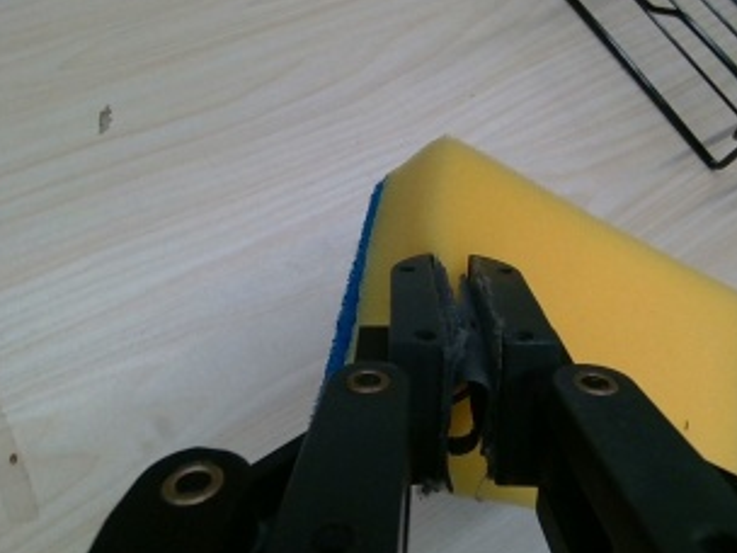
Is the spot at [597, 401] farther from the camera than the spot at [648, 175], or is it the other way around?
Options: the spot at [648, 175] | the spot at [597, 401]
the spot at [648, 175]
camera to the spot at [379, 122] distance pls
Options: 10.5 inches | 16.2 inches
10.5 inches
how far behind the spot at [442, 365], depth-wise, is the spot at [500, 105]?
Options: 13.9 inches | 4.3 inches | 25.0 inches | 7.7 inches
7.7 inches
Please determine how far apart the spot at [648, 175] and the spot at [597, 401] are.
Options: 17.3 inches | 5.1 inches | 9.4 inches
9.4 inches
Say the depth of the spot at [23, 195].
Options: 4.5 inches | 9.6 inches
9.6 inches
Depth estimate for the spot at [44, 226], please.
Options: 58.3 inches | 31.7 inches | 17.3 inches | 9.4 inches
9.4 inches
